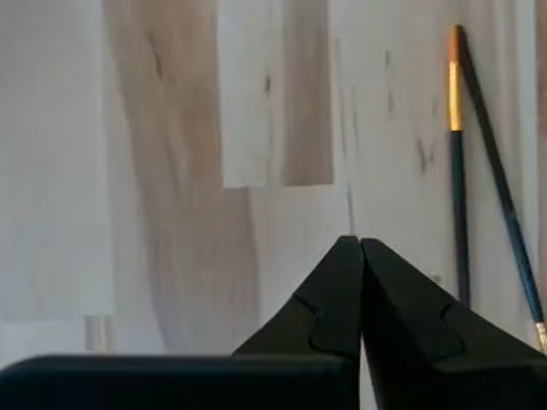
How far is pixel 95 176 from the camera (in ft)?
0.612

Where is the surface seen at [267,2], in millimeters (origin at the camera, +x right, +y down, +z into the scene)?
(-2, -80, 183)

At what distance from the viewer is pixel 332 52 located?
0.605ft

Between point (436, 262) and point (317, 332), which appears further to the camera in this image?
point (436, 262)

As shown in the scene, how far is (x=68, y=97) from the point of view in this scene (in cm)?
18.4

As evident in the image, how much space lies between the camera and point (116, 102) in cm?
18.5

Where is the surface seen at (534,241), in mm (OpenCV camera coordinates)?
(111, 16, 191)

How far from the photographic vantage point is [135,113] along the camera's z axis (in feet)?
0.607

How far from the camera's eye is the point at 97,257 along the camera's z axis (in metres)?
0.189

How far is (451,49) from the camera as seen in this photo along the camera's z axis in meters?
0.184

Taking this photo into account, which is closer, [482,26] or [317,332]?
[317,332]

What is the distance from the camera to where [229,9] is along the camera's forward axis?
183 millimetres

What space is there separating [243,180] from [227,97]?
0.108ft

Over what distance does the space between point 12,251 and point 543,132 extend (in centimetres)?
21.8

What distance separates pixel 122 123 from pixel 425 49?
124mm

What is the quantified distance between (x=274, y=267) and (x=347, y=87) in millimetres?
78

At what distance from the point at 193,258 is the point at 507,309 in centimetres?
13.2

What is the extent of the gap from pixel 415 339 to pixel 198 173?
0.137 metres

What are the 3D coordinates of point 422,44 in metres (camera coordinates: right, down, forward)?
(0.061, -0.066, 0.184)

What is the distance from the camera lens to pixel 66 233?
7.40 inches

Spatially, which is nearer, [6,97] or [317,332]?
[317,332]
